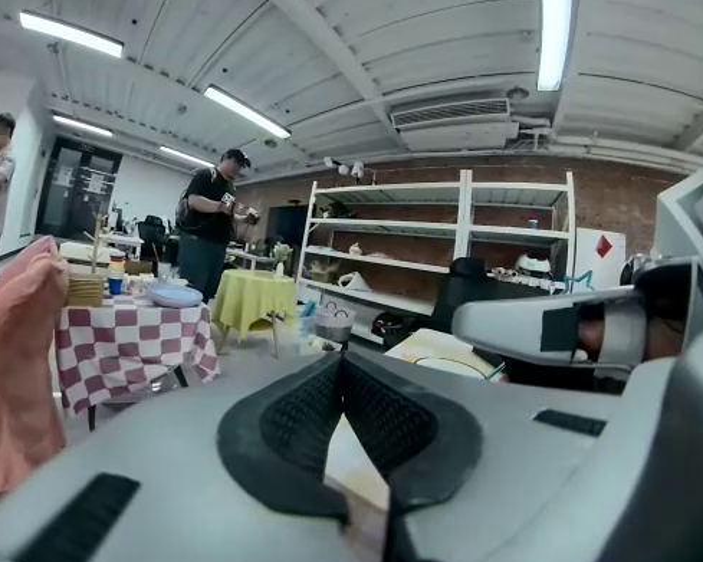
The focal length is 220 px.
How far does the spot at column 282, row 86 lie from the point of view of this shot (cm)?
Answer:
184
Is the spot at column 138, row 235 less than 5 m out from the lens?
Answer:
Yes.
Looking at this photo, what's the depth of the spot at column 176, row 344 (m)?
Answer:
0.75
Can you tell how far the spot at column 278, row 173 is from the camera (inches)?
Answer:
158
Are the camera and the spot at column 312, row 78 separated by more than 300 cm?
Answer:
No.
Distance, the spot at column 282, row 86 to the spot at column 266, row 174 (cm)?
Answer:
260
